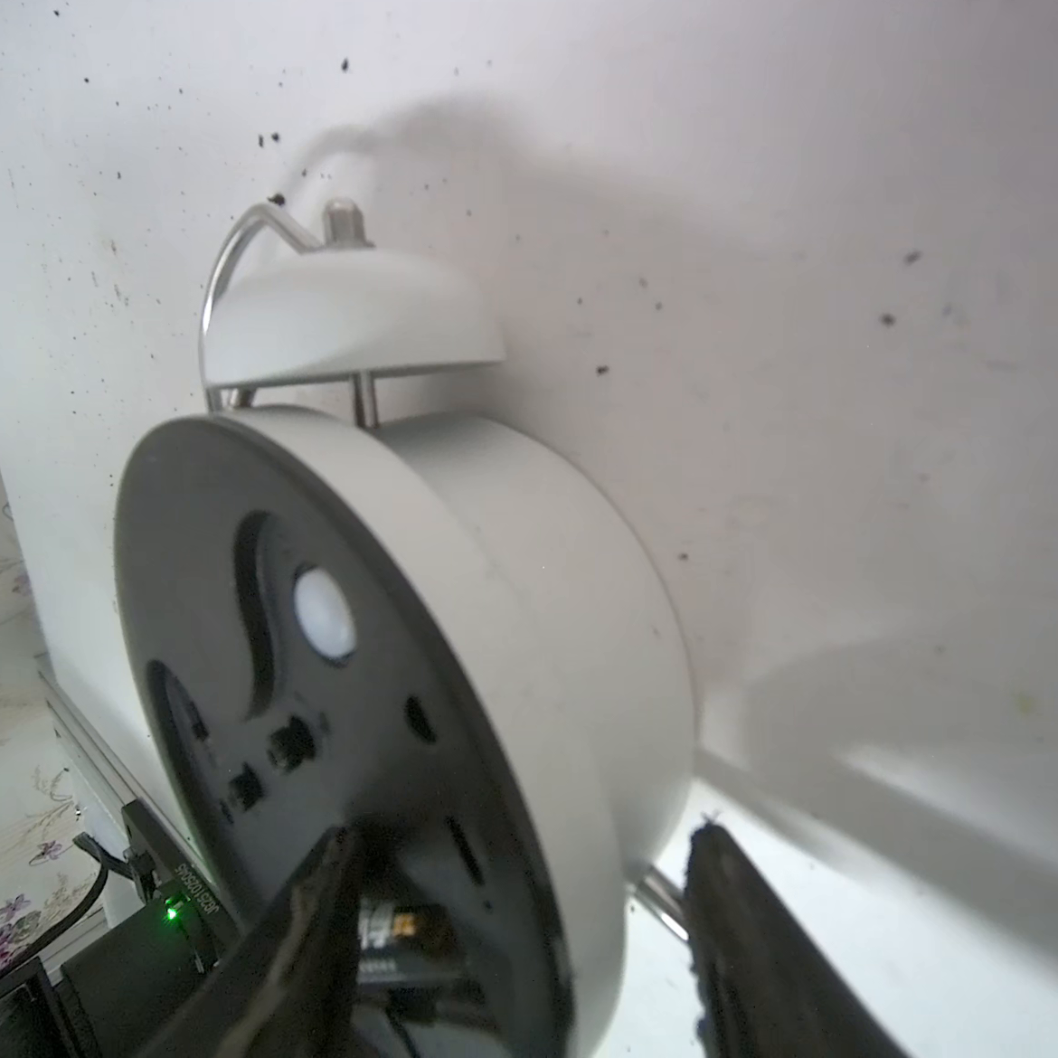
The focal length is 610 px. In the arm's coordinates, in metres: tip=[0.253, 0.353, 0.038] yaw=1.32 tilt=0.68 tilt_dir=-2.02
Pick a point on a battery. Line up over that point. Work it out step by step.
Battery: pixel (401, 926)
Spot straight below the gripper: (516, 858)
Error right in the picture ≈ -0.006 m
Error up in the picture ≈ -0.001 m
Picture right, in the arm's axes = (cos(yaw), sin(yaw)) = (cos(1.32), sin(1.32)) = (0.248, 0.969)
Picture up, in the arm's axes = (-sin(yaw), cos(yaw)) = (-0.969, 0.248)
Move = error right × picture right + error up × picture up = -0.006 × (0.248, 0.969) + (-0.001) × (-0.969, 0.248) = (-0.001, -0.006) m
New position = tip + move = (0.253, 0.353) + (-0.001, -0.006) = (0.252, 0.347) m
Length of the move = √((-0.001)² + (-0.006)²) = 0.006 m
Lined up to begin with (within 0.02 m)? 0.006 < 0.02, so yes
